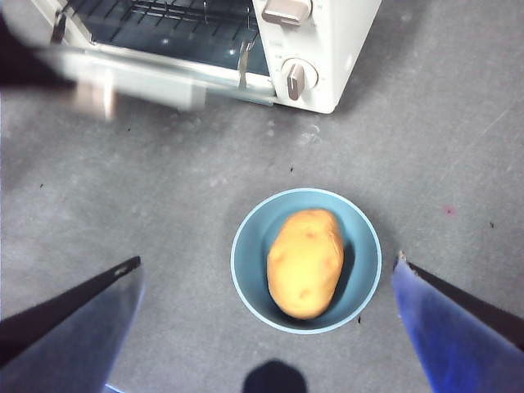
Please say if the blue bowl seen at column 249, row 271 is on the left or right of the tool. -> Easy: left.
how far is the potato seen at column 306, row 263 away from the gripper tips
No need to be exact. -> About 16 centimetres.
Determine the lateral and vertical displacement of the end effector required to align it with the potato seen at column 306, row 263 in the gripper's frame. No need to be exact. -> To center the potato seen at column 306, row 263 on the tool axis, the gripper moves 3 centimetres right and 8 centimetres down.
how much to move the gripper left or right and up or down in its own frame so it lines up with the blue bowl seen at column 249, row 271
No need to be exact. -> Move the gripper 2 centimetres left and 11 centimetres down.
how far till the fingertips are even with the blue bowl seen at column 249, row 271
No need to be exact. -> 16 centimetres or so.
